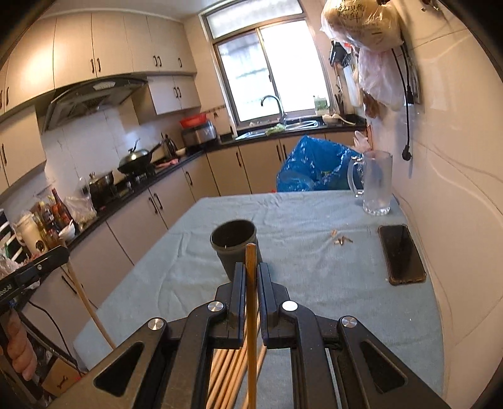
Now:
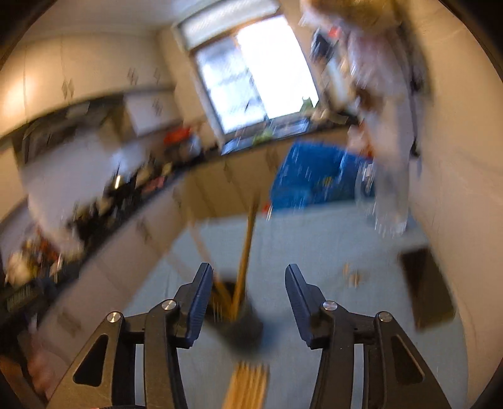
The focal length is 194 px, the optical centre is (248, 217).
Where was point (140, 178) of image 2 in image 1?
[155, 155]
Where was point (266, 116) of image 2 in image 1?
[281, 110]
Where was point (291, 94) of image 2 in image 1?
[306, 92]
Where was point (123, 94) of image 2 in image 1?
[147, 75]
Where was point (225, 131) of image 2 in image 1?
[241, 119]
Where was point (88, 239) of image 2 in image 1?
[101, 206]
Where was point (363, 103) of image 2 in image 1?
[370, 109]
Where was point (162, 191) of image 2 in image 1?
[175, 169]
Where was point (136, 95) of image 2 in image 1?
[160, 77]
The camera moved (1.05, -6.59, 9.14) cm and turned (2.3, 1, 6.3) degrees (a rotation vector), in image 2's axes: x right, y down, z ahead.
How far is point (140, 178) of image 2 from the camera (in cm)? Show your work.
In image 1: (155, 155)
Lens distortion: too large to triangulate
Estimated depth ≈ 168.7 cm
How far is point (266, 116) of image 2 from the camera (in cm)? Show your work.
In image 1: (281, 110)
Lens distortion: too large to triangulate
Estimated depth ≈ 180.4 cm
